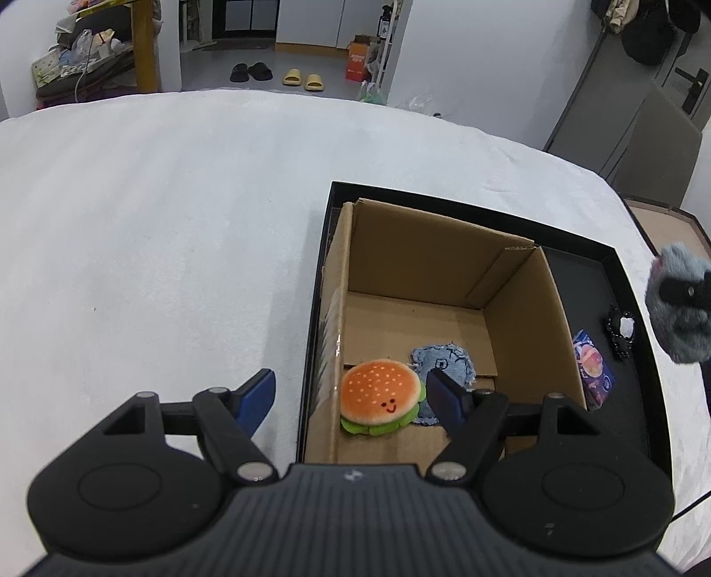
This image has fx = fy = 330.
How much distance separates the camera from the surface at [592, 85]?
41.1 inches

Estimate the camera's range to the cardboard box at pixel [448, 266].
9.9 inches

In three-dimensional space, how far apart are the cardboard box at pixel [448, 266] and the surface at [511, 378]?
4.1 inches

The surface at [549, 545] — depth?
1.4 inches

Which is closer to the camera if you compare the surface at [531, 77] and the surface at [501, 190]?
the surface at [501, 190]

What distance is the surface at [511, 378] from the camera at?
9.2 inches

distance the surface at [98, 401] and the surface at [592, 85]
76.3 inches

